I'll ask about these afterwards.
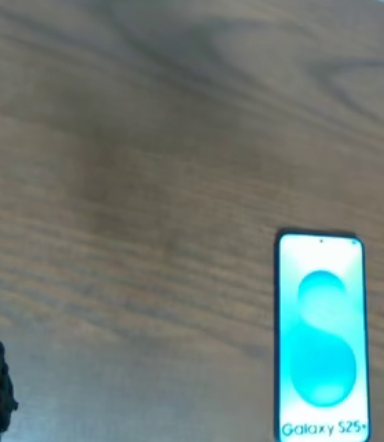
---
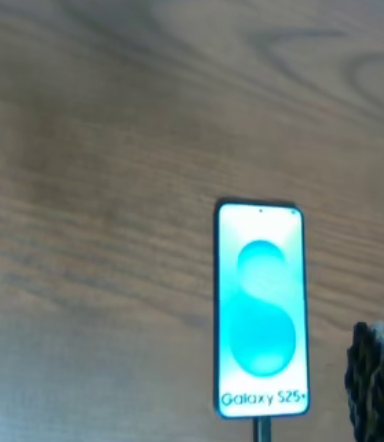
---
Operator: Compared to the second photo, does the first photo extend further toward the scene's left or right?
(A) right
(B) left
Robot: B
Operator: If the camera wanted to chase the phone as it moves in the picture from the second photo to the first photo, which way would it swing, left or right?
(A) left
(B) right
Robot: B
